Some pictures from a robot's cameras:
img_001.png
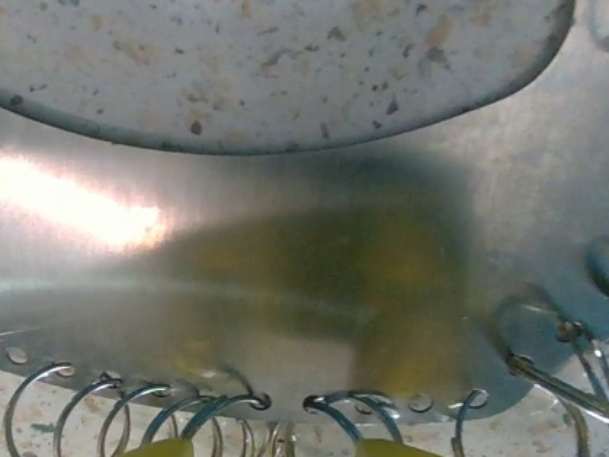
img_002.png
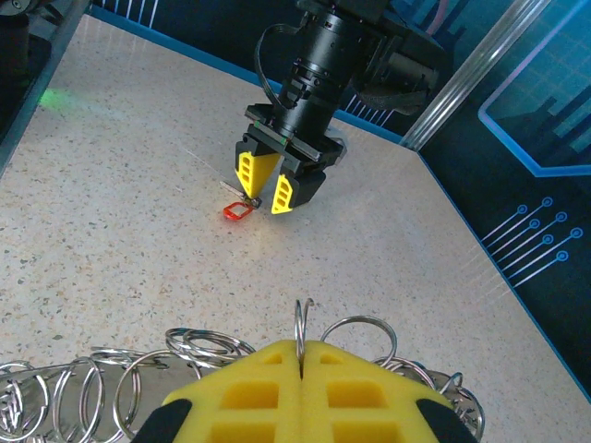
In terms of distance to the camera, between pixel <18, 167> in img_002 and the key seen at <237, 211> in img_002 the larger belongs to the key seen at <237, 211> in img_002.
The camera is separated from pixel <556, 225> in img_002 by 61 centimeters.
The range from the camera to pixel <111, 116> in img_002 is 40 centimeters.
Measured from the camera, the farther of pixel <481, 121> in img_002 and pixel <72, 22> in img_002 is pixel <481, 121> in img_002.
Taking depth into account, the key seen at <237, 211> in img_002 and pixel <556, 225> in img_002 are 55 centimeters apart.
